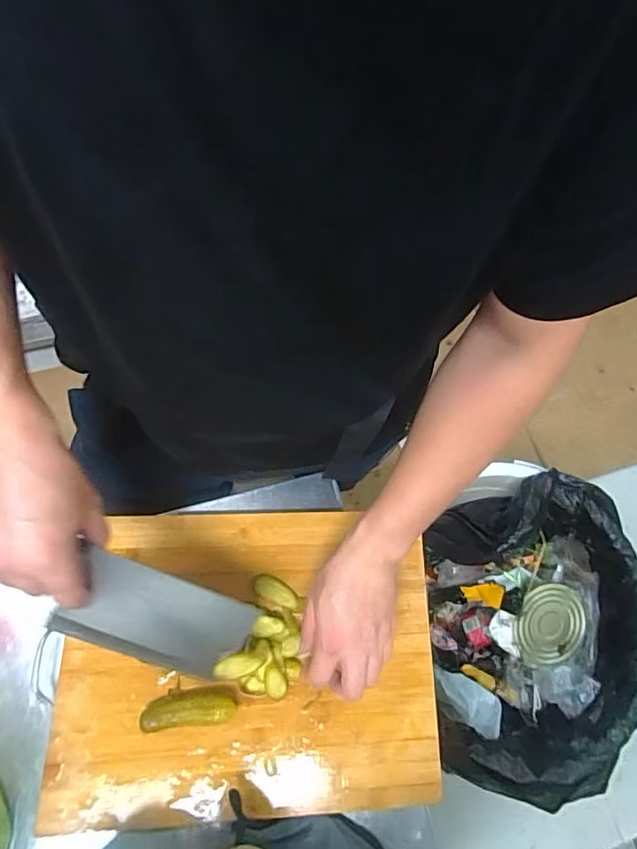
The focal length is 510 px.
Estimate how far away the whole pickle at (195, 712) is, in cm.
52.1
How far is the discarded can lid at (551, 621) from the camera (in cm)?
91.4
